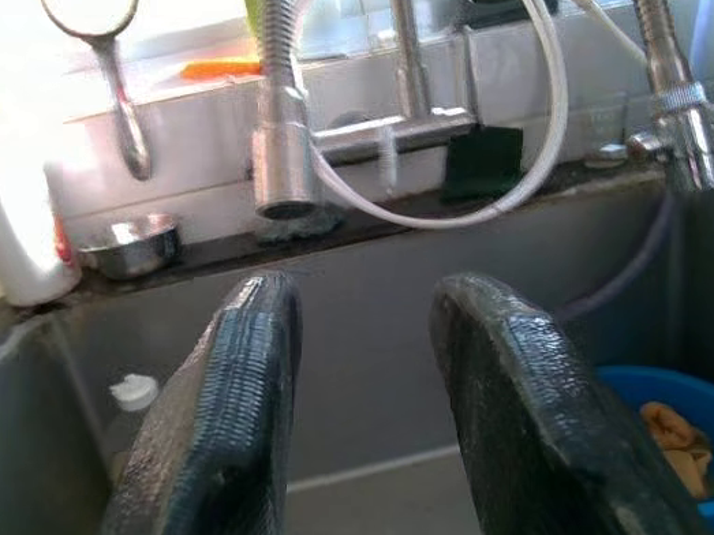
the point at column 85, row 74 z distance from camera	17.1 inches
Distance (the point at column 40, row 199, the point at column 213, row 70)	7.3 inches
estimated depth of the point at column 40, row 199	15.9 inches
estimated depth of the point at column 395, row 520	17.8 inches
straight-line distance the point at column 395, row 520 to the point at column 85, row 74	17.9 inches
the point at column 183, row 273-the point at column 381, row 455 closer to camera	the point at column 183, row 273
